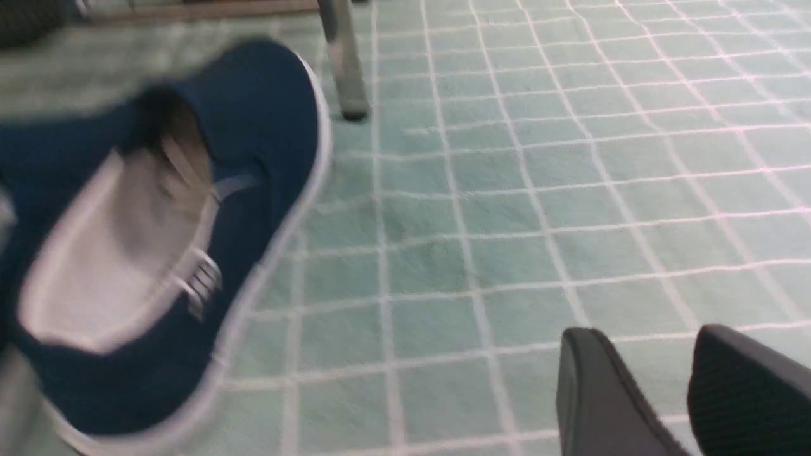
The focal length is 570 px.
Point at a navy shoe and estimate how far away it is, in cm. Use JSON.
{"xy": [153, 266], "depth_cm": 33.0}
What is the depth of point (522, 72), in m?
0.518
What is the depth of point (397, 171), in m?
0.420
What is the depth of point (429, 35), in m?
0.591
